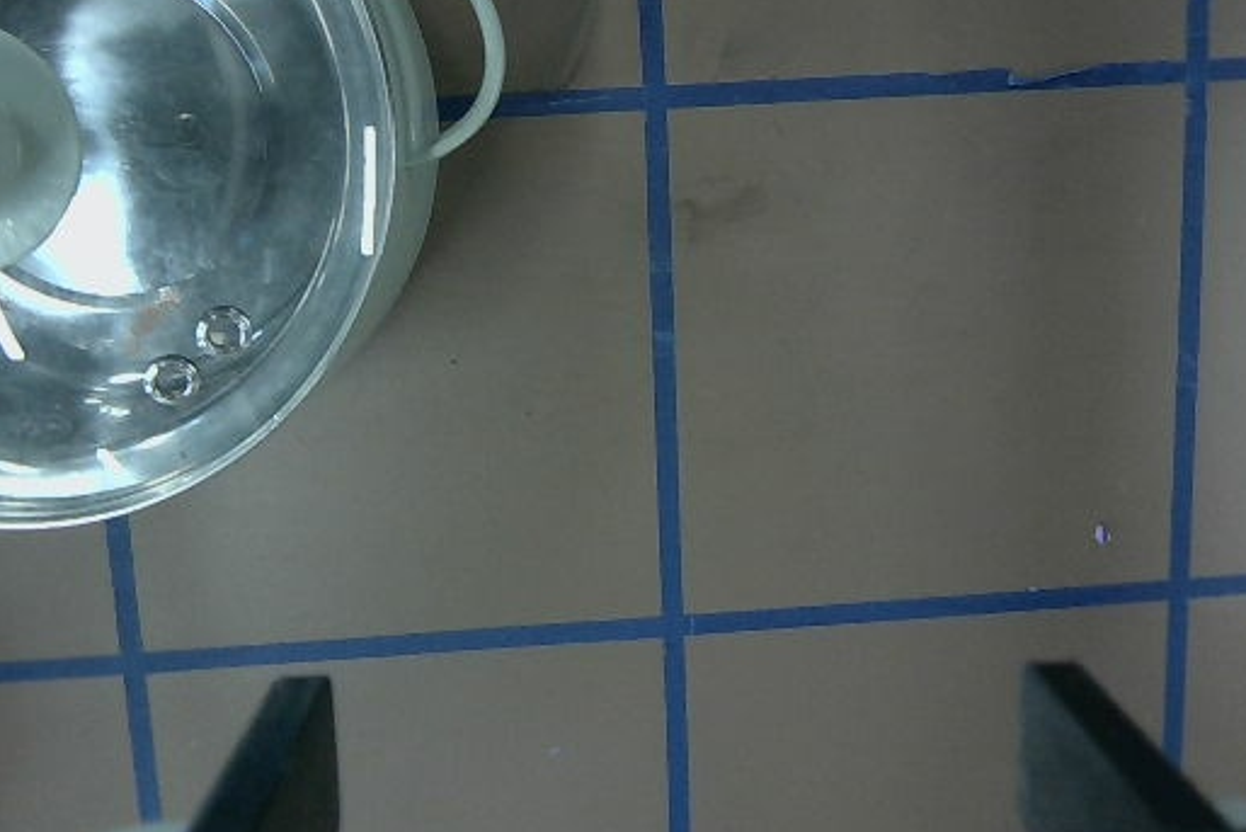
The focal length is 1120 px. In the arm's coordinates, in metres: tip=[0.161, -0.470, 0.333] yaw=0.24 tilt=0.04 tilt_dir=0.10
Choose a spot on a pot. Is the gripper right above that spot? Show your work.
Pot: at (129, 141)
Where the gripper would land: (585, 336)
Gap right in the image ≈ -0.160 m
Gap up in the image ≈ 0.086 m
Image right, in the arm's axes = (cos(yaw), sin(yaw)) = (cos(0.24), sin(0.24)) = (0.971, 0.238)
Image up, in the arm's axes = (-sin(yaw), cos(yaw)) = (-0.238, 0.971)
Move = gap right · image right + gap up · image up = -0.160 · (0.971, 0.238) + 0.086 · (-0.238, 0.971) = (-0.176, 0.045) m
Goal = tip + move = (0.161, -0.470) + (-0.176, 0.045) = (-0.015, -0.425) m
Distance to move = √((-0.176)² + 0.045²) = 0.182 m
Lined up (within 0.02 m)? 0.182 ≥ 0.02, so no
